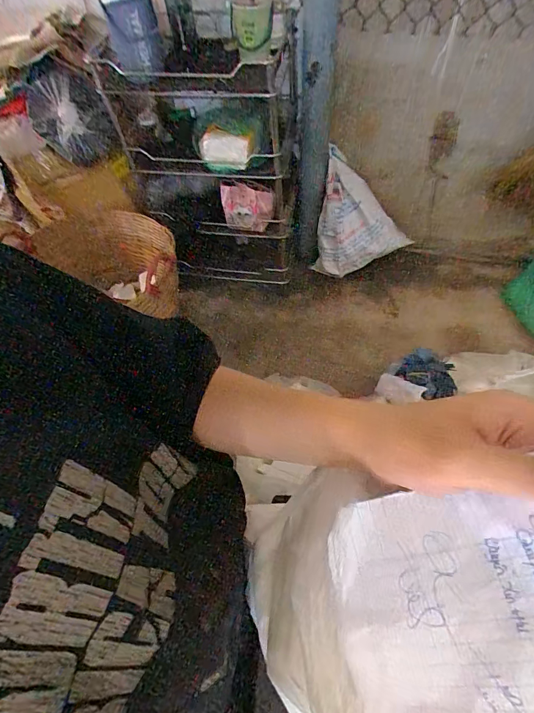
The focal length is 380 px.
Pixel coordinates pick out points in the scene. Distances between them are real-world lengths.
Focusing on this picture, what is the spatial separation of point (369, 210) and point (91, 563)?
69.93 inches

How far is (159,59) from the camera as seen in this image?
3.749 feet

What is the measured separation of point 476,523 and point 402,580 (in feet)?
0.167

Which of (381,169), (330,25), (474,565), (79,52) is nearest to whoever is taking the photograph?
(474,565)

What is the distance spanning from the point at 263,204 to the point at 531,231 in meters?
1.222

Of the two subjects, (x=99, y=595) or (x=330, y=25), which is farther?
(x=330, y=25)

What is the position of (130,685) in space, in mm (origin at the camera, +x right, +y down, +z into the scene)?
(-94, 227, 264)

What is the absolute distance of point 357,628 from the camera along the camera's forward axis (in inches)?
8.27

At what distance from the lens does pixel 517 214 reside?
1678 mm

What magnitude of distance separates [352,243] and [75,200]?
1.210 metres

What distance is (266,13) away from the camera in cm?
107.4

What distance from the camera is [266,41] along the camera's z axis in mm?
1097

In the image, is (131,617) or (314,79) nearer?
(131,617)

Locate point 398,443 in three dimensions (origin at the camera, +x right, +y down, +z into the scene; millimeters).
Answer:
(71, 47, 207)

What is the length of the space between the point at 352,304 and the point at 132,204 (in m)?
1.188

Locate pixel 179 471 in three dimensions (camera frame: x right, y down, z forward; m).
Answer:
(-0.077, 0.102, 0.340)

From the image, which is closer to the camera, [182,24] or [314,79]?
[182,24]

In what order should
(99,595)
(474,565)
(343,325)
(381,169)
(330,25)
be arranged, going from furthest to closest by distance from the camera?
1. (343,325)
2. (381,169)
3. (330,25)
4. (99,595)
5. (474,565)

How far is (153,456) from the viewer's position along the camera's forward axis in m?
0.306

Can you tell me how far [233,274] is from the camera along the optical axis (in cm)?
184.7

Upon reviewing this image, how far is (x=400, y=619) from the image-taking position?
0.201 m

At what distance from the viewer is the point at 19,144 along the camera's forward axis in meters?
1.360

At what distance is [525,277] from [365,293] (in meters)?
0.785
